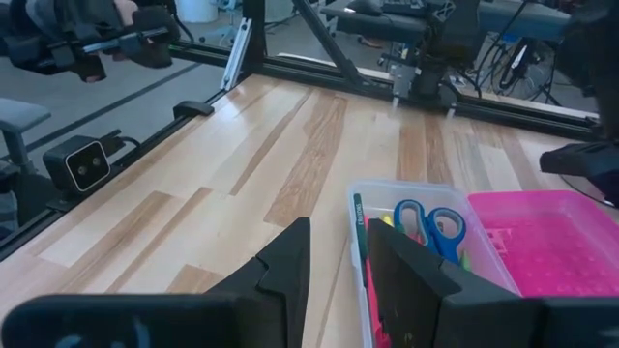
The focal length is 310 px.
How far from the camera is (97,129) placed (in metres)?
1.997

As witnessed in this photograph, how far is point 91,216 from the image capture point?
12.33 inches

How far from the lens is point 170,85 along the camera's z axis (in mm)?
2679

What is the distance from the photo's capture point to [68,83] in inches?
97.41

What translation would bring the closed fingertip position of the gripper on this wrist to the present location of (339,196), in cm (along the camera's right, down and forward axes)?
(2.6, 0.6, 27.0)

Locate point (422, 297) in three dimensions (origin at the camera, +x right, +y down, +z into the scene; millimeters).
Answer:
(24, 25, 66)

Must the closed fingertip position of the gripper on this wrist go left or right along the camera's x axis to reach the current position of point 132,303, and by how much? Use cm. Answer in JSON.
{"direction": "left", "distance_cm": 3.0}

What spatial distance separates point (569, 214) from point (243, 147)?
416 millimetres

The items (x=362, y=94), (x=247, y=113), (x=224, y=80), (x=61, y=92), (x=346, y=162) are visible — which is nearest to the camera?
(x=346, y=162)

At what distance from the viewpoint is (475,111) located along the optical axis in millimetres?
608

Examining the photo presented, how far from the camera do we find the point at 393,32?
1.014 m

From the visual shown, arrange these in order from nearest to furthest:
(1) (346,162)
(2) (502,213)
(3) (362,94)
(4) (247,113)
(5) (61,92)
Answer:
1. (2) (502,213)
2. (1) (346,162)
3. (4) (247,113)
4. (3) (362,94)
5. (5) (61,92)

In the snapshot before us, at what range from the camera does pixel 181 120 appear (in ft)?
1.603

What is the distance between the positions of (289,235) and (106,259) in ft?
0.853

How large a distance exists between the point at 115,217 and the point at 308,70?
0.499m

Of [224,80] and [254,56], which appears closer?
[224,80]

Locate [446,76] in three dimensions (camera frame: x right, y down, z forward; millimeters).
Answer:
(268, -195, 614)

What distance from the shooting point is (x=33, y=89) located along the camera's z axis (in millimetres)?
2335

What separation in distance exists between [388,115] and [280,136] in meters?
0.222

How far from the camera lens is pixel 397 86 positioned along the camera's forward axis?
2.045ft

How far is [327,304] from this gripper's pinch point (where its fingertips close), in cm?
17.9

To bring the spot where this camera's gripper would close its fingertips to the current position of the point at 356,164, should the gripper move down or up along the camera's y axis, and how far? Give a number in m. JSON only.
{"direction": "up", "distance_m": 0.035}

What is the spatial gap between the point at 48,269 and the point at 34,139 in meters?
2.136

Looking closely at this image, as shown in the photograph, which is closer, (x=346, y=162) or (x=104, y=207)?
(x=104, y=207)

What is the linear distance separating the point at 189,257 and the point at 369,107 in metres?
0.438

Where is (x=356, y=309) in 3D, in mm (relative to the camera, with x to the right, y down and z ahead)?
(39, 112, 263)

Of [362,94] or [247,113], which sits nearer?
[247,113]
